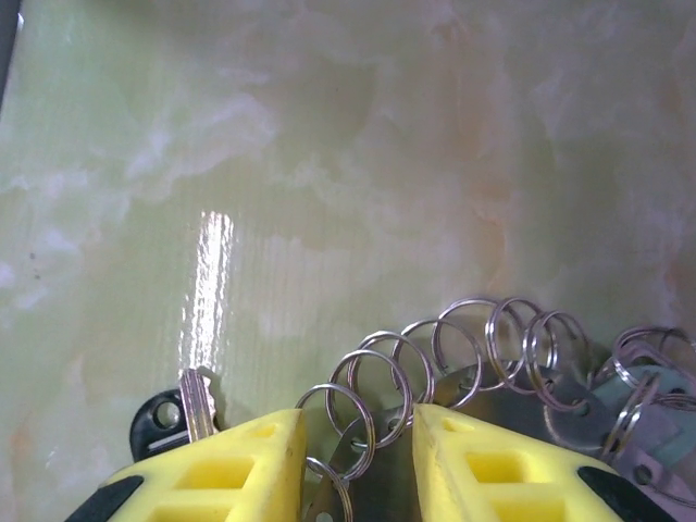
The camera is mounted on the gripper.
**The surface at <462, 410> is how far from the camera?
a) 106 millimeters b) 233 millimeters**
a)

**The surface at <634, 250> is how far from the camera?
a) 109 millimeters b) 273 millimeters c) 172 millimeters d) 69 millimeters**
a)

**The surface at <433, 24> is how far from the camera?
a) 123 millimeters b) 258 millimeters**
a)

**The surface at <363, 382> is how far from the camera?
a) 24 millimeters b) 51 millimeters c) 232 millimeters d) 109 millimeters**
d)

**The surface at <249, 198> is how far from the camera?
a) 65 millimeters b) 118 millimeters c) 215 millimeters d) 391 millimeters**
b)

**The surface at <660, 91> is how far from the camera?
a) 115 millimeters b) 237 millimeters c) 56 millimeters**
a)

